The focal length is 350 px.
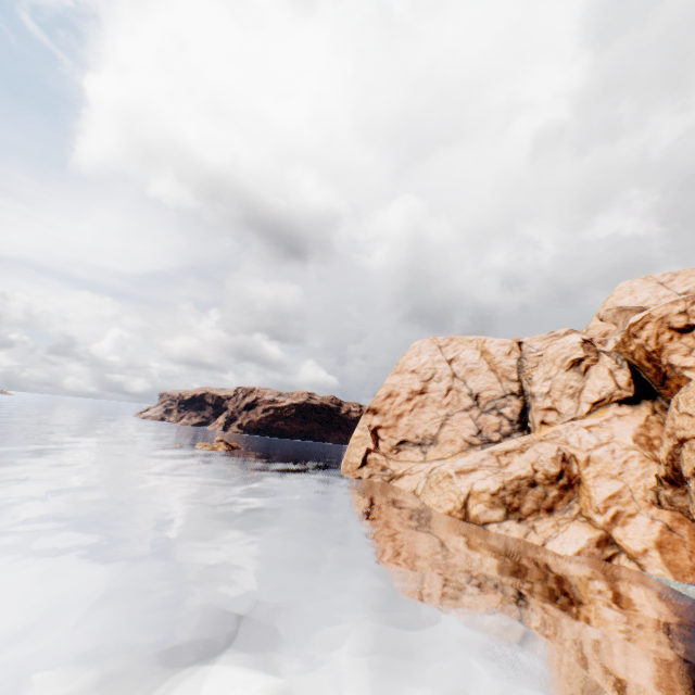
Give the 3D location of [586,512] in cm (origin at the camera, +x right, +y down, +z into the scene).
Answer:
(2073, 1424, 3008)

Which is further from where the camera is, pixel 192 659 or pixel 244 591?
pixel 244 591

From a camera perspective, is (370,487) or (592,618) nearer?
(592,618)

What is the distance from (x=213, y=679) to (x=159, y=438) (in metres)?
75.3

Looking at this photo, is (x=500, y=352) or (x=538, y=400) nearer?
(x=538, y=400)

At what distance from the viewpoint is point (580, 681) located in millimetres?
13031

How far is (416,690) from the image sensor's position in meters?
11.7

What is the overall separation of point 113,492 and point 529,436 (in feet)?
146

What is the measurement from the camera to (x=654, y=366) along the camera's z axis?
1503 inches

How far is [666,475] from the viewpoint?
28.5 m

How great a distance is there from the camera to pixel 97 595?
1522 cm

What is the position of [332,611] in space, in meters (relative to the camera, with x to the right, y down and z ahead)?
(-0.67, 12.09, 15.89)

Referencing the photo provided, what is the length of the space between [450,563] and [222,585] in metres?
14.5

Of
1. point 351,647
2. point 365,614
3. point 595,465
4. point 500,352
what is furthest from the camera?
point 500,352

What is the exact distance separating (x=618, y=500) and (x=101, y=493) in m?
44.4

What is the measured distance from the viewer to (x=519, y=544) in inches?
1123

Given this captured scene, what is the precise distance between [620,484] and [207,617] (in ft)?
110

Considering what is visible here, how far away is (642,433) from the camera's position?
113 ft

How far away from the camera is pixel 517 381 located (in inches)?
2272

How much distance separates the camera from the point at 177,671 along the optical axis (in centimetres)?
1141

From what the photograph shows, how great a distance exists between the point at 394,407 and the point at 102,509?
47648 mm

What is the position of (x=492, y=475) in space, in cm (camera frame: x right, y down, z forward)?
(1516, 1334, 3634)

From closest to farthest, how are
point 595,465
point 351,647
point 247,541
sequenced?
point 351,647 → point 247,541 → point 595,465
